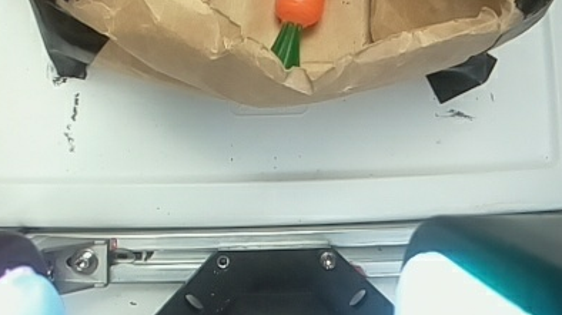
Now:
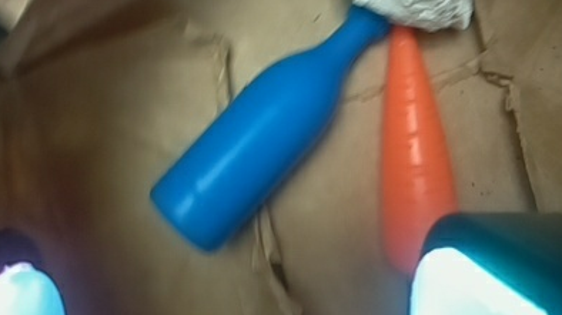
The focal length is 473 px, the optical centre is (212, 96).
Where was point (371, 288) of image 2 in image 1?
[258, 33]
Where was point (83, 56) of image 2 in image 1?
out of view
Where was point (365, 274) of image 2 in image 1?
[258, 24]
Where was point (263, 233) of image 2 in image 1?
out of view
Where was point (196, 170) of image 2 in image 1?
out of view
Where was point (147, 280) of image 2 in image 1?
out of view
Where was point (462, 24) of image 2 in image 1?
out of view
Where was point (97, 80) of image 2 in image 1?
out of view
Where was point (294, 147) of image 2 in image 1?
out of view
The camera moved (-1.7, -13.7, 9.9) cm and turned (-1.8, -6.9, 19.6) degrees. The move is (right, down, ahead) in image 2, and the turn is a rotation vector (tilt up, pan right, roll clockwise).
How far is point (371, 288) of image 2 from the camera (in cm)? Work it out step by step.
Match in image 1: (258, 33)
Lens distortion: small
Without the rotation = (258, 33) rotated by (1.8, 6.9, -19.6) degrees = (289, -5)
Parallax in y = -5 - 288 = -293 px
Pixels from centre = -5 - 96 = -101 px
Depth = (focal length * move down - pixels from centre * move ahead) / parallax = (473 * (-13.7) - (-101) * 9.9) / (-293) = (-6480.1 - (-999.9)) / (-293) = -5480.2 / (-293) = 18.7 cm
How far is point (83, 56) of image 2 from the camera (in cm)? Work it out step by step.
Match in image 1: out of view, so can't triangulate
Estimated depth ~ 20.3 cm
